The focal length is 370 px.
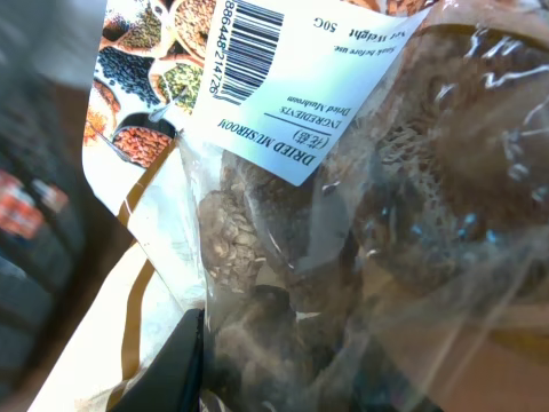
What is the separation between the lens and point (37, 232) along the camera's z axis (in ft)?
1.27

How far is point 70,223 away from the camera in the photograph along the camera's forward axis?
0.40m

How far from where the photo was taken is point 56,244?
15.34 inches

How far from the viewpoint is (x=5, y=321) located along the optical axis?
1.149 ft

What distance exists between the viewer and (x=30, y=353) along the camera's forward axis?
34.9 centimetres
